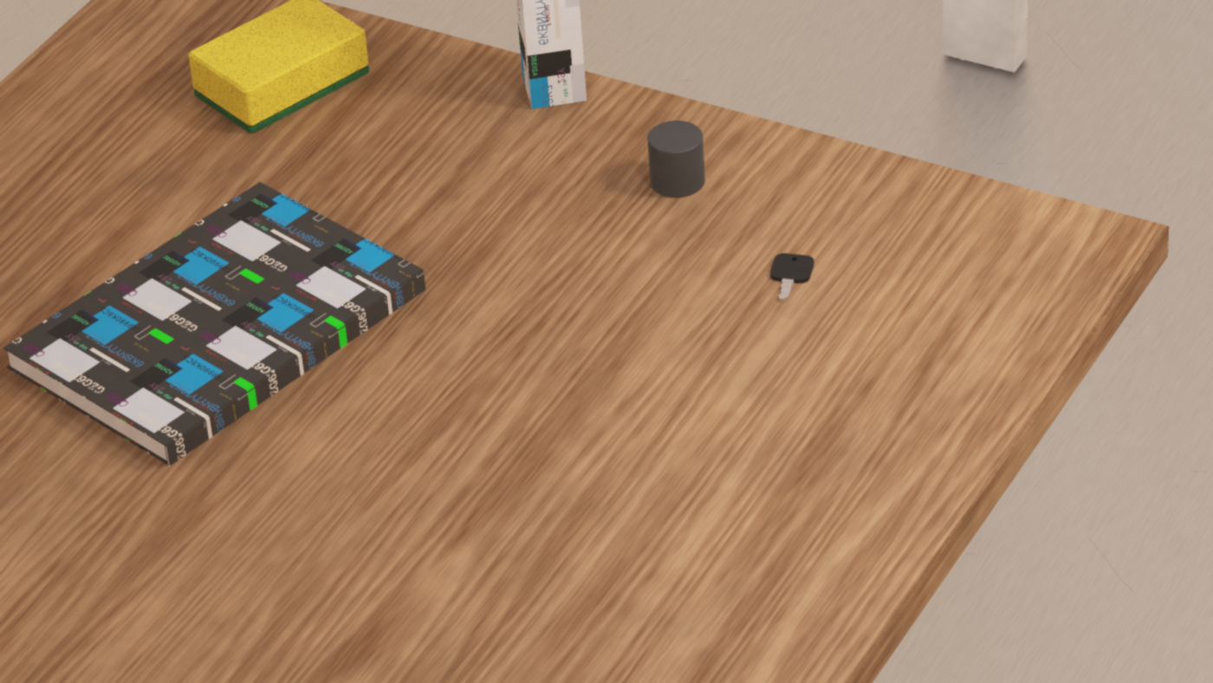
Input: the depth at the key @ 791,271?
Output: 2.74 metres
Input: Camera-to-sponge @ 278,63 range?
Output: 2.91 metres
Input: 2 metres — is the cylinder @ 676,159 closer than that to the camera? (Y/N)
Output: N
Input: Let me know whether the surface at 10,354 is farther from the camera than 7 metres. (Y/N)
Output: N
